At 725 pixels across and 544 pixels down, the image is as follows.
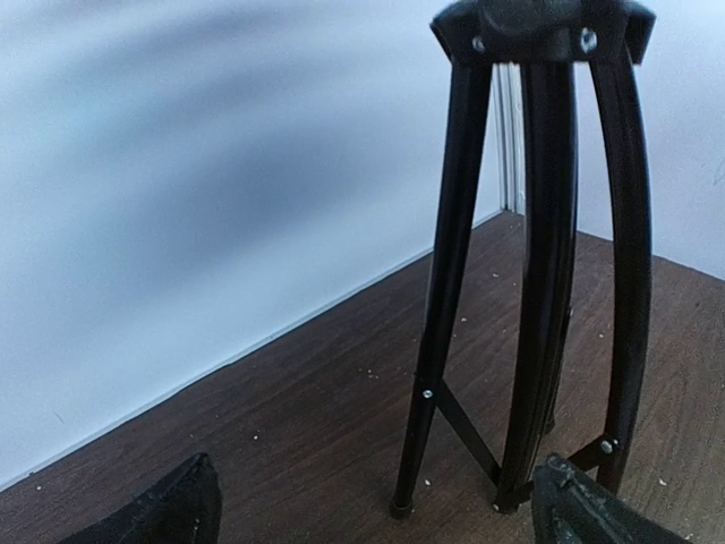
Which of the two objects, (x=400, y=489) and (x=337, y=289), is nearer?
(x=400, y=489)

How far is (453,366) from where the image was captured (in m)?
0.403

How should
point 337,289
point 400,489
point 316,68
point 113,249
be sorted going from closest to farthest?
point 400,489, point 113,249, point 316,68, point 337,289

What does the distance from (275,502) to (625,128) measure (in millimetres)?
349

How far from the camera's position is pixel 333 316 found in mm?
521

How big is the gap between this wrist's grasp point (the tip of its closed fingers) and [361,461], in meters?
0.250

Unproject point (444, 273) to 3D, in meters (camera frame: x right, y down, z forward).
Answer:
(0.028, -0.004, 0.147)

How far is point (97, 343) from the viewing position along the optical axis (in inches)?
14.75

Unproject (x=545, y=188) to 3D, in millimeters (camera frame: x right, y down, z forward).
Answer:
(49, -27, 99)

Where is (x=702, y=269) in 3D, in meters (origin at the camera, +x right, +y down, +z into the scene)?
(0.528, -0.023, 0.451)

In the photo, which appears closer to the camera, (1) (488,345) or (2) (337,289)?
(1) (488,345)

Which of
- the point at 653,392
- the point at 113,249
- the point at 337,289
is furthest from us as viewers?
the point at 337,289

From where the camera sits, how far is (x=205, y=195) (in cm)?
41.4

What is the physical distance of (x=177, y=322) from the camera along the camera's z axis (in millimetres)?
435

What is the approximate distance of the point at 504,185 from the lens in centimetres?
75.1

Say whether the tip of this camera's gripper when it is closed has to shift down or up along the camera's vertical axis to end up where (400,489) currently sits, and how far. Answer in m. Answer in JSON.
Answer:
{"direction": "down", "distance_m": 0.091}

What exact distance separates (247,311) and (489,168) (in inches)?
20.94

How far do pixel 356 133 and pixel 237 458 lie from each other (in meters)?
0.437

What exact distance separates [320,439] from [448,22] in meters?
0.349

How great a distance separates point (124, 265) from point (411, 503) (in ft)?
1.268

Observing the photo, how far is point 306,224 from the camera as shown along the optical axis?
508 mm

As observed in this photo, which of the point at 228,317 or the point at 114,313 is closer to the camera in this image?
the point at 114,313

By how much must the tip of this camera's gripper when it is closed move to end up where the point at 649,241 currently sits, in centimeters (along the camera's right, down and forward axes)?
(8.3, -6.6, 0.2)

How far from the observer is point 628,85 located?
0.077 m

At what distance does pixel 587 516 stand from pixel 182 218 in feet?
1.482

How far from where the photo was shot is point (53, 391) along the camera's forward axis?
1.140ft

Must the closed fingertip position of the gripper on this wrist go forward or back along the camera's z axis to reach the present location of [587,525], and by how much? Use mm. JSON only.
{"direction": "back", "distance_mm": 31}
